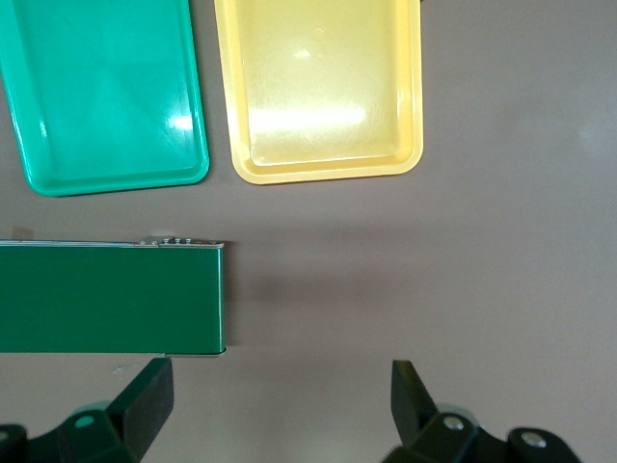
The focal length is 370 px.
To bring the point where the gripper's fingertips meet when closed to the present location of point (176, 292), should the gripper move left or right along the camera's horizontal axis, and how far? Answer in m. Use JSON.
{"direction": "left", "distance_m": 0.169}

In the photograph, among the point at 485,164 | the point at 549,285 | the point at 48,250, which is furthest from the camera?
the point at 549,285

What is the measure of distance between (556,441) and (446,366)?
1.844 feet

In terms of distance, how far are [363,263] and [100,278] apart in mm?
368

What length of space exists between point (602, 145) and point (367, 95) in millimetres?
361

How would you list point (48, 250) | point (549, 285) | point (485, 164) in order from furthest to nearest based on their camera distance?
point (549, 285) → point (485, 164) → point (48, 250)

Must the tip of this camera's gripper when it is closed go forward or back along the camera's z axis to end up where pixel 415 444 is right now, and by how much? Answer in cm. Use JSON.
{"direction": "back", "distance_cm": 6.9}

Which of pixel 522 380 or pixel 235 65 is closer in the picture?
pixel 235 65

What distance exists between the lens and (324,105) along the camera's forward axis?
1.721ft

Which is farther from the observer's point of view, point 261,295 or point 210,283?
point 261,295

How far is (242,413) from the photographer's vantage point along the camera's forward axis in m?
0.610

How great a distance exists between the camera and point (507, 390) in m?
0.620

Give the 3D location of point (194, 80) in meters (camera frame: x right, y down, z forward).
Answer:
(-0.156, -0.204, 0.497)

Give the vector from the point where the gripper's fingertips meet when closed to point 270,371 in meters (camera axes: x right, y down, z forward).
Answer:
(-0.054, 0.163, 0.434)

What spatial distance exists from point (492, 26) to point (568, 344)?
511 millimetres

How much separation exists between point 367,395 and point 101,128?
1.889 feet

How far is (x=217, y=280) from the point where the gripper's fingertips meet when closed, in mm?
356

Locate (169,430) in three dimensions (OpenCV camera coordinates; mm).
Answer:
(-234, 327, 611)

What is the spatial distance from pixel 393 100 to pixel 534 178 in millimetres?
245

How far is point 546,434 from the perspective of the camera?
3.79 inches

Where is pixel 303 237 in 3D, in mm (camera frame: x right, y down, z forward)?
(-12, 7, 560)

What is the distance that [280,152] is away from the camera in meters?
0.535

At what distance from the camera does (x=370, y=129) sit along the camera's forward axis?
53.3cm

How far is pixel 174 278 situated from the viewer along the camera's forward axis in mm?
495

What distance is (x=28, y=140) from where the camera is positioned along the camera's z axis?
504mm

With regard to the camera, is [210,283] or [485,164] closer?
[210,283]

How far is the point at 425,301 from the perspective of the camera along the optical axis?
58.6 cm
